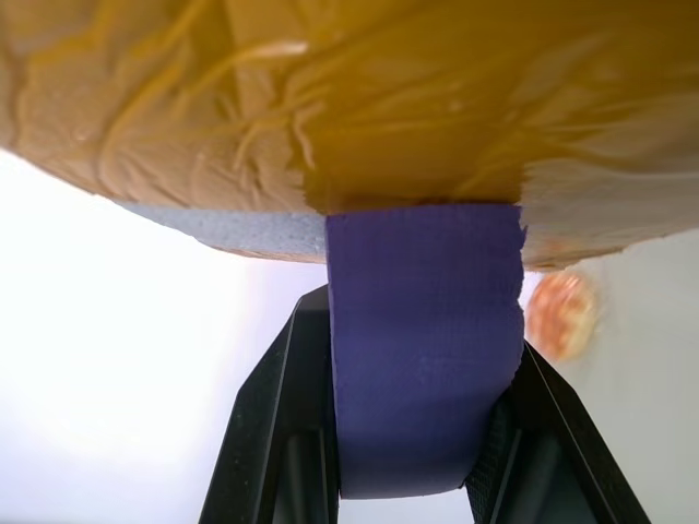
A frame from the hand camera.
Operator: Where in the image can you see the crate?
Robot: not in this picture
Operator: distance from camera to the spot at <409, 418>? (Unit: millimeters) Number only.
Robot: 63
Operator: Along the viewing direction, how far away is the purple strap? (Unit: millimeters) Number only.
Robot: 60
